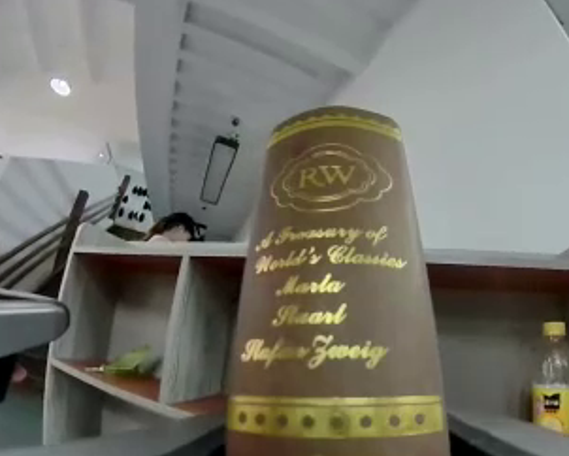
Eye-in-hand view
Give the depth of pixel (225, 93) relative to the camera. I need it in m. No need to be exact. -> 2.24
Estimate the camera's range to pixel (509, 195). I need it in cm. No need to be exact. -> 48
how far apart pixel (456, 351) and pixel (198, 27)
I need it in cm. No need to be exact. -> 221
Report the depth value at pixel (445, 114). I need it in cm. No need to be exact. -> 76
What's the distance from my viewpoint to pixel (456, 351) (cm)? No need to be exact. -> 32
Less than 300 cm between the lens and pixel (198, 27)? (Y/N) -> Y.
